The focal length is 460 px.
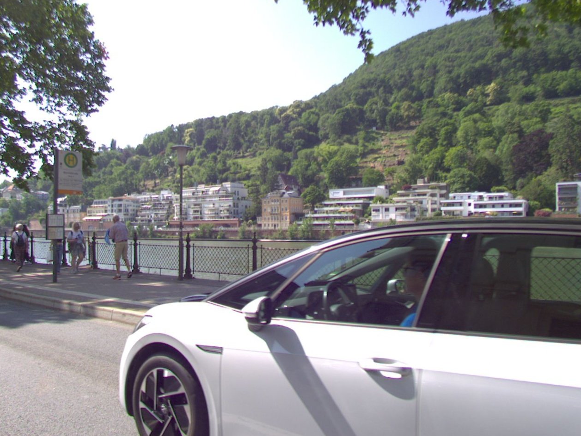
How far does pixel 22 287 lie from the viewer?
38.3 ft

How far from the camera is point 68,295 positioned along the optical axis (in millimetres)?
9961

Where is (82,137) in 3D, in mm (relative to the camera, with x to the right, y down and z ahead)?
(-10575, -4011, 22598)

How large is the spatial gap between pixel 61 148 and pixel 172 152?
12537 mm

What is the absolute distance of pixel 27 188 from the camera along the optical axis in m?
21.9

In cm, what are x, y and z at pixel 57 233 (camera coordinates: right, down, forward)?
(-607, 39, 1150)

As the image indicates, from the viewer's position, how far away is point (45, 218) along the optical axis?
11255mm

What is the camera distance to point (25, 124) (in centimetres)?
2361

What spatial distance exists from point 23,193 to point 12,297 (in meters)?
14.5

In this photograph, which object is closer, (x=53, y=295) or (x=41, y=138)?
(x=53, y=295)

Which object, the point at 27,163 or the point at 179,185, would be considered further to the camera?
the point at 27,163

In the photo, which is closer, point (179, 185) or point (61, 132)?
point (179, 185)

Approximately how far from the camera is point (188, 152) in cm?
1279

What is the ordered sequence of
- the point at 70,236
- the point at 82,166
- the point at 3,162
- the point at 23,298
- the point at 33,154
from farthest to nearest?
the point at 33,154, the point at 3,162, the point at 70,236, the point at 82,166, the point at 23,298

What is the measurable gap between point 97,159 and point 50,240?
13001 millimetres

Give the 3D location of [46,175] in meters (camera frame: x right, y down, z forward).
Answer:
(-12.60, -2.13, 22.71)

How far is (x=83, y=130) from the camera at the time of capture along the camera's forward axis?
78.4 ft

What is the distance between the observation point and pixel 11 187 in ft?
72.6

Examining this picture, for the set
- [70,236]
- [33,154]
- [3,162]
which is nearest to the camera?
[70,236]

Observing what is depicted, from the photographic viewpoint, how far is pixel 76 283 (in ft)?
42.6

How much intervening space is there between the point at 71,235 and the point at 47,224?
11.0 ft

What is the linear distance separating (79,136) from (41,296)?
1491 cm

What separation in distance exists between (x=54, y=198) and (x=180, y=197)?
3.28 meters
